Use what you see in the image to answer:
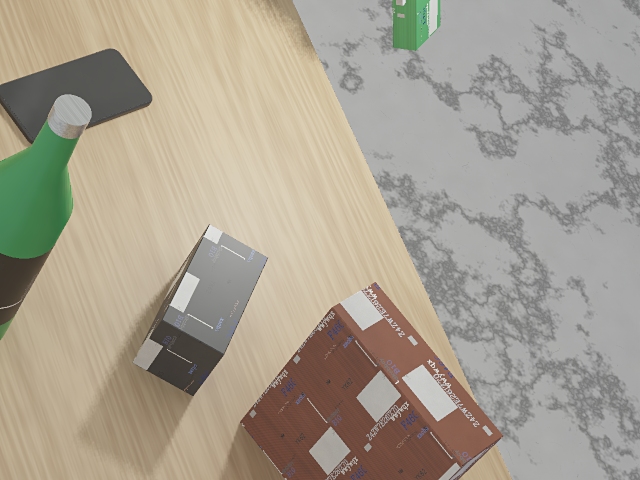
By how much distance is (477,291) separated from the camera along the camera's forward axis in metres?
2.85

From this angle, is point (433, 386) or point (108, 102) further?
point (108, 102)

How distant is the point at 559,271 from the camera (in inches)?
116.58

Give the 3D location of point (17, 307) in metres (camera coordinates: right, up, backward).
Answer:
(-0.261, -0.058, -1.540)

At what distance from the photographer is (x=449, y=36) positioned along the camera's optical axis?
10.438 ft

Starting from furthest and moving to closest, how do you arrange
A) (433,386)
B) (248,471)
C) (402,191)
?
(402,191)
(248,471)
(433,386)

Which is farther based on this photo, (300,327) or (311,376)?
(300,327)

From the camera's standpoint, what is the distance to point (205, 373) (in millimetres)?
1610

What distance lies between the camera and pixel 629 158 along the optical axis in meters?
3.20

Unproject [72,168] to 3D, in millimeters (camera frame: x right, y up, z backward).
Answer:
(-240, 69, -1732)

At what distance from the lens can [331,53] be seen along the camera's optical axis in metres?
3.02

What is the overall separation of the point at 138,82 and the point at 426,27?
348mm

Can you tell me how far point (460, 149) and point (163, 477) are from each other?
1541 mm

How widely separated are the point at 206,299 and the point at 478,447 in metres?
0.29

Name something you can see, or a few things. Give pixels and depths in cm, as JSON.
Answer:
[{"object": "bottle", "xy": [36, 202], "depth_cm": 141.6}]

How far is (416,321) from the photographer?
71.24 inches

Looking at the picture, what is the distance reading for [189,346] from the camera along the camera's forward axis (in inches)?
62.62

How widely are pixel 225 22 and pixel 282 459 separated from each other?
542mm
